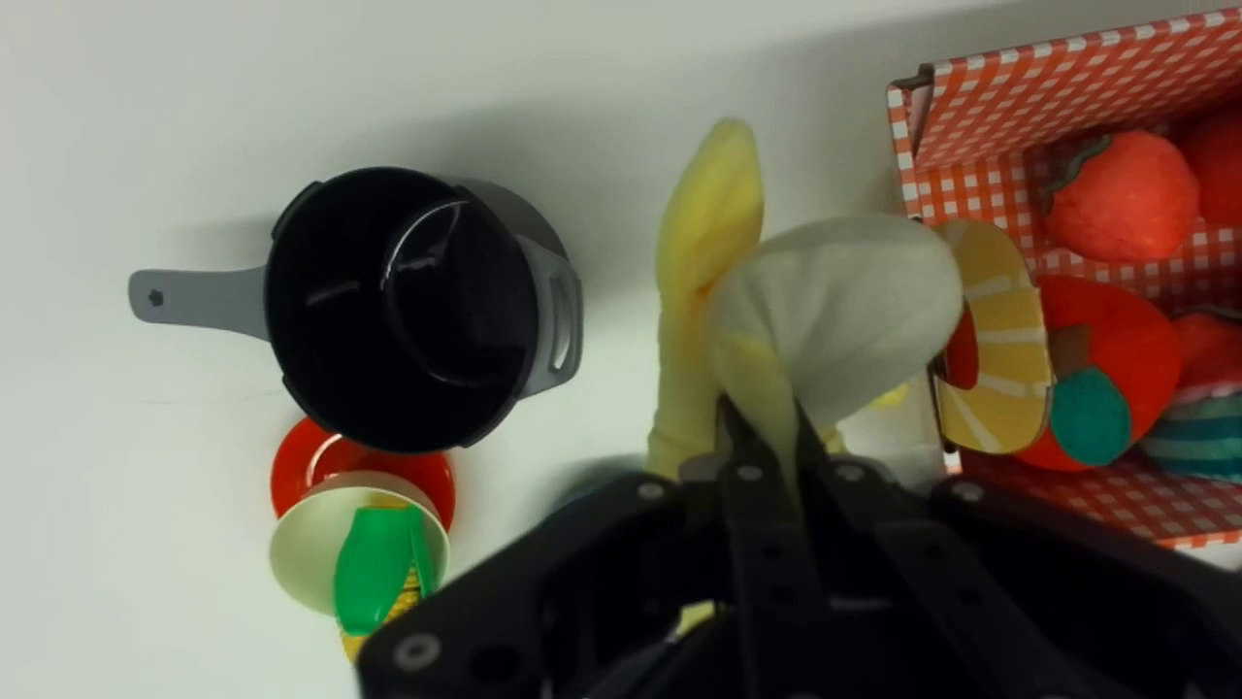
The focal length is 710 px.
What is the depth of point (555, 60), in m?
0.34
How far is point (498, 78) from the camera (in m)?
0.35
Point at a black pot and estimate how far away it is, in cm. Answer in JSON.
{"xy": [402, 311], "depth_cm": 35.8}
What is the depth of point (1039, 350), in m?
0.22
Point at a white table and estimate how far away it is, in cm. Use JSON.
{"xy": [193, 97], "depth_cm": 35.9}
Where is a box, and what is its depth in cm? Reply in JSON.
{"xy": [1067, 92], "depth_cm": 26.7}
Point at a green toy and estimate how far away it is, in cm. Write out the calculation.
Pixel: (373, 573)
Edge pixels: (334, 574), (434, 569)
Apparent span = sqrt((434 - 334)**2 + (574 - 569)**2) = 100 px
Real span ~ 4.5 cm
Depth = focal length * real span / apparent span = 710 * 4.5 / 100 = 31.9 cm
